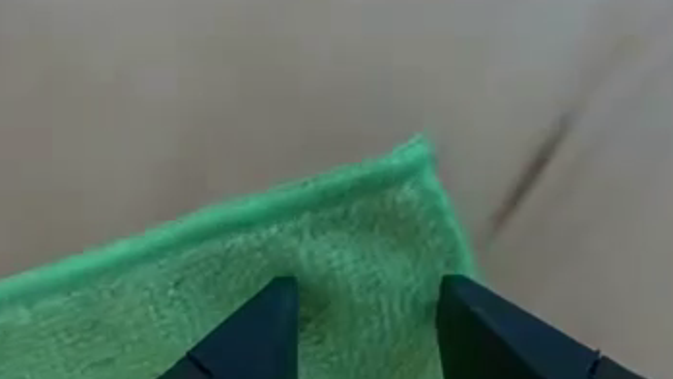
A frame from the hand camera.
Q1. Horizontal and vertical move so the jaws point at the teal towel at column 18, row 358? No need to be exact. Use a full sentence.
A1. Aligning the claw with the teal towel in the gripper's own frame takes 60 mm to the left and 7 mm down.

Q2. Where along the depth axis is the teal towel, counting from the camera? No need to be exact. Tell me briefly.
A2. The depth of the teal towel is 109 mm.

